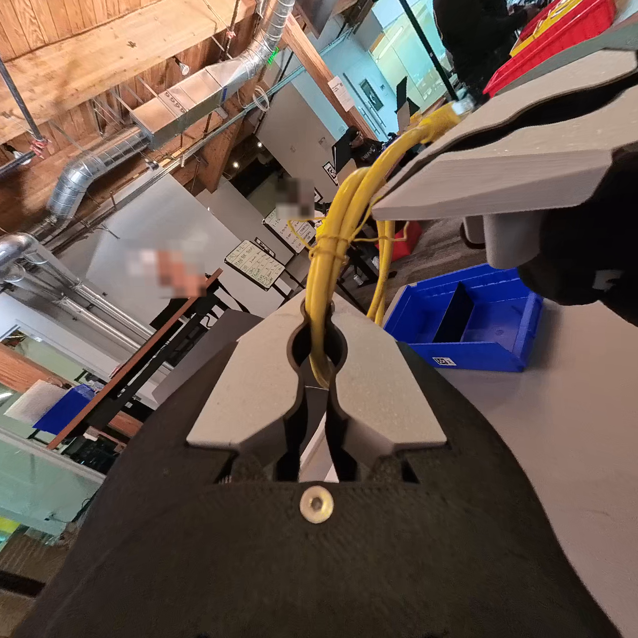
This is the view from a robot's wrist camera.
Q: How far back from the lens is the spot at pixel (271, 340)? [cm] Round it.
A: 10
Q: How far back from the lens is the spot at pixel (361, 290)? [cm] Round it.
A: 303
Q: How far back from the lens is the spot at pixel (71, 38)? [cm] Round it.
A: 237
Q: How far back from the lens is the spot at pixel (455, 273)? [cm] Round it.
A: 62
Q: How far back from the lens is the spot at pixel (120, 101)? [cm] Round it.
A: 285
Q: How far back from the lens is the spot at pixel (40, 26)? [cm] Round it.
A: 215
